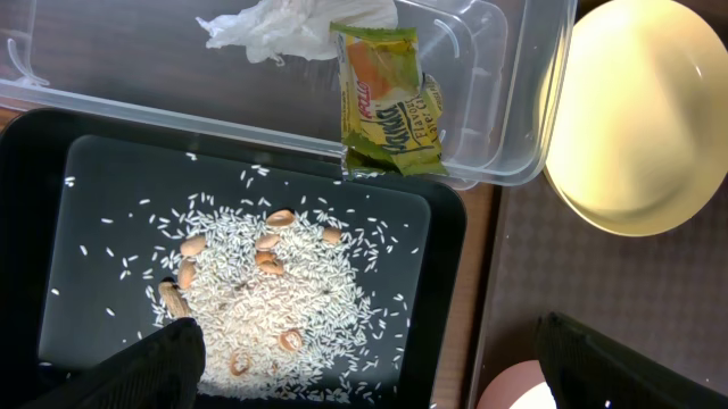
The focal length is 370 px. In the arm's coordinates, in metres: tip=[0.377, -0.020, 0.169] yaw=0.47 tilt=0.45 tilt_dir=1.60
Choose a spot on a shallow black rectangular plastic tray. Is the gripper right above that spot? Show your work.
Shallow black rectangular plastic tray: pixel (39, 138)
Spot straight below the gripper: (316, 240)
Error right in the picture ≈ -0.160 m
Error up in the picture ≈ 0.065 m
Picture right, in the arm's axes = (cos(yaw), sin(yaw)) = (cos(0.47), sin(0.47)) = (0.892, 0.453)
Picture up, in the arm's axes = (-sin(yaw), cos(yaw)) = (-0.453, 0.892)
Move = error right × picture right + error up × picture up = -0.160 × (0.892, 0.453) + 0.065 × (-0.453, 0.892) = (-0.172, -0.014) m
New position = tip + move = (0.377, -0.020) + (-0.172, -0.014) = (0.205, -0.034) m
Length of the move = √((-0.172)² + (-0.014)²) = 0.173 m
Lined up (within 0.02 m)? 0.173 ≥ 0.02, so no
